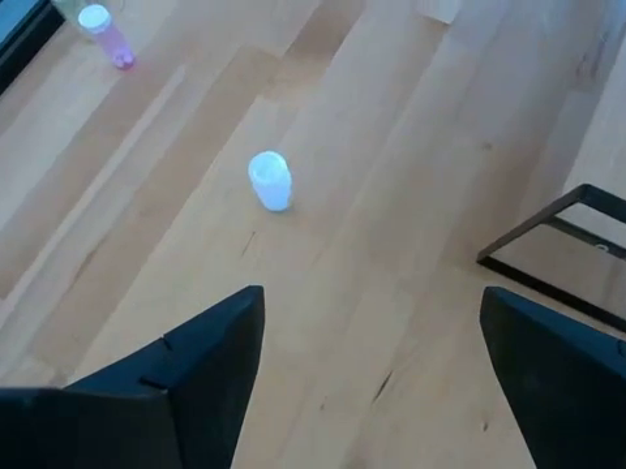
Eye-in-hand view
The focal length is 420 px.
**Question:** Which direction should a lid resting on the pink bottle at (x=101, y=28) be shifted in the image to cover the white bottle at (x=269, y=173) instead, right or left?
1) left
2) right
**Answer:** 2) right

**Question:** If the camera had to face away from the pink bottle at (x=101, y=28), which way would it rotate, left or right?
1) left
2) right
**Answer:** 2) right

